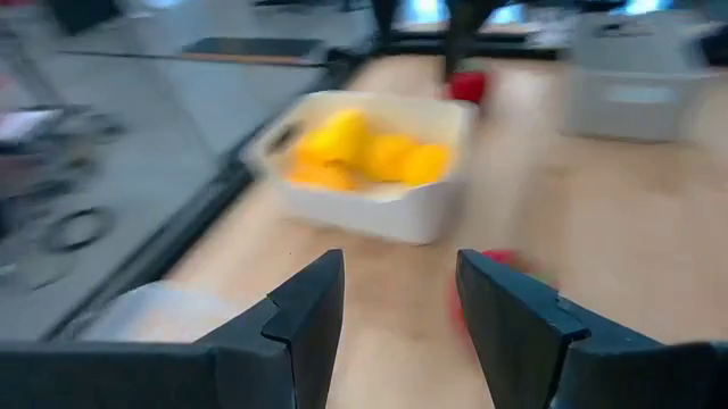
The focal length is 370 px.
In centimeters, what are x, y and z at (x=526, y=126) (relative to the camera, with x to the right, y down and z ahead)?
(20.2, -10.4, 46.8)

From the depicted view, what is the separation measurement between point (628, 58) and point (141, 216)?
1936 millimetres

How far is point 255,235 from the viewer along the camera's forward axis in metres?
0.387

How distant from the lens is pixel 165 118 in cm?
249.0

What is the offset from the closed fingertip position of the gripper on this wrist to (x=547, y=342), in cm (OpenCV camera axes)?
(2.0, 0.3, -4.8)

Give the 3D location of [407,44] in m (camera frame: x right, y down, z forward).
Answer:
(0.075, -0.300, 0.675)

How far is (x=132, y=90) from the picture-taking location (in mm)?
2926

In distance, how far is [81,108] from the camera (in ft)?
8.802

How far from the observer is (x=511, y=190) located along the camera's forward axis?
388 mm

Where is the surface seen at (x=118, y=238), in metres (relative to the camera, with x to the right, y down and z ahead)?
(-1.140, 0.137, 1.677)

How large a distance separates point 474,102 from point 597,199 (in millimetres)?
202

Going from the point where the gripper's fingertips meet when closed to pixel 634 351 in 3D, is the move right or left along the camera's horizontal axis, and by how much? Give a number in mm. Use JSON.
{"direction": "right", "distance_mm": 22}

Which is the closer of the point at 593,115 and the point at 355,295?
the point at 355,295

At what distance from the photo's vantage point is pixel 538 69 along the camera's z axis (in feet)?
1.886

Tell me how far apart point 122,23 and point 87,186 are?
3.340 metres

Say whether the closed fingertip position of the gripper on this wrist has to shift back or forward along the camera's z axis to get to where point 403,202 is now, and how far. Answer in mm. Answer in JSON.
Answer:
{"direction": "forward", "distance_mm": 198}

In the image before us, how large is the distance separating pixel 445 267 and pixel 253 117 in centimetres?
224.6

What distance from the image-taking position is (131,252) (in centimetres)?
159.4

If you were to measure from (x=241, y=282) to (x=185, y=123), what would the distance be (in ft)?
7.867

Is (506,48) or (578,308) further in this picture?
(506,48)

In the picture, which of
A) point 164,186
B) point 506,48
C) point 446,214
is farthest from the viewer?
point 164,186

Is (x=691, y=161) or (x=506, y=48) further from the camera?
(x=506, y=48)

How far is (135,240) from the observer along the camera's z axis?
5.416ft

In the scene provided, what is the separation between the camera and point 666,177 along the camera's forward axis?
0.373 metres

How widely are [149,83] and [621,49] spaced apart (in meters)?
3.356

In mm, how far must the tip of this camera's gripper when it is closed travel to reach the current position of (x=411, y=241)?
238

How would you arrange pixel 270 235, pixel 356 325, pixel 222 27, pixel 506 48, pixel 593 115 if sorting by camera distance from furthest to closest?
pixel 222 27, pixel 506 48, pixel 593 115, pixel 270 235, pixel 356 325
